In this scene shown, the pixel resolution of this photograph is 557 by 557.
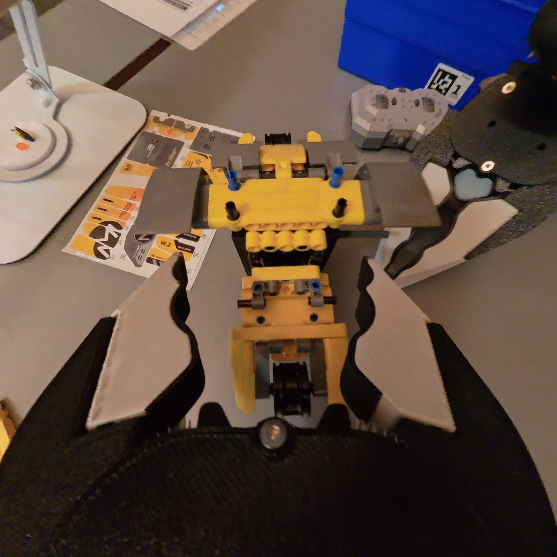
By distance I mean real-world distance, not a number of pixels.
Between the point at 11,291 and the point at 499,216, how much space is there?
0.39m

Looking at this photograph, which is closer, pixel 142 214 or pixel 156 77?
pixel 142 214

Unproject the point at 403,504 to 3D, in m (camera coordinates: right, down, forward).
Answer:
(0.022, 0.040, 0.042)

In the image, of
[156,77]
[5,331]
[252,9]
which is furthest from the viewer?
[252,9]

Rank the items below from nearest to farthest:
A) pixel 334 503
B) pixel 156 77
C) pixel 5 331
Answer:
pixel 334 503 → pixel 5 331 → pixel 156 77

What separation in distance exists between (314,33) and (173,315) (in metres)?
0.44

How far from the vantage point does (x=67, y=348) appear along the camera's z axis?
202mm

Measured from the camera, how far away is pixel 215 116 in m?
0.29

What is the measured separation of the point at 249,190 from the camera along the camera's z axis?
0.12m

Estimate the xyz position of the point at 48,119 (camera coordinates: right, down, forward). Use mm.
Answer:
(-252, -175, 265)

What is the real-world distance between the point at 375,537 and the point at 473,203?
199 millimetres

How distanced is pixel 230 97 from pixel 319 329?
1.009 feet

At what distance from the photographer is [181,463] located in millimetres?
47

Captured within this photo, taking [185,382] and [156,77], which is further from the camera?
[156,77]

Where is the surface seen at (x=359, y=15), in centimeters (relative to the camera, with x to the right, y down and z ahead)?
(8.6, -28.1, 26.2)

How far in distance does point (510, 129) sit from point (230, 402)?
0.27 m

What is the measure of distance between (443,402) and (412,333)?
24 millimetres

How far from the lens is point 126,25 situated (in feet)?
1.08

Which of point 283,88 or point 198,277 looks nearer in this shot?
point 198,277

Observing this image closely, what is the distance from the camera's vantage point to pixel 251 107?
0.29m

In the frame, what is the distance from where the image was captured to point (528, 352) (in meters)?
0.22

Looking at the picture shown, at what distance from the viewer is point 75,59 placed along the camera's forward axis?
306mm

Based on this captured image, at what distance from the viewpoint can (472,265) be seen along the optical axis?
24.1cm
